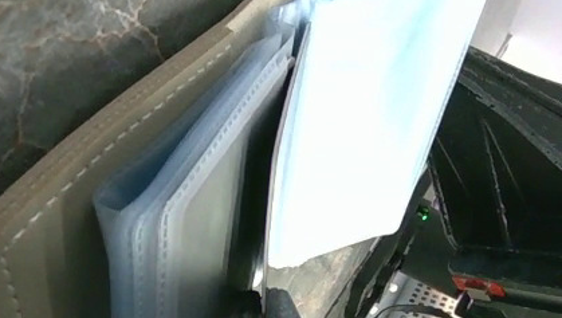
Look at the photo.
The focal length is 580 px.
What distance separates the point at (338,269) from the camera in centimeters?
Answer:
33.8 cm
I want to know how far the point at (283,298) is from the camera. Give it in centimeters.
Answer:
12.7 cm
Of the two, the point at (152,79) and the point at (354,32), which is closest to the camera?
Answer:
The point at (152,79)
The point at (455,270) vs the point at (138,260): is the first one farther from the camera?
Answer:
Yep
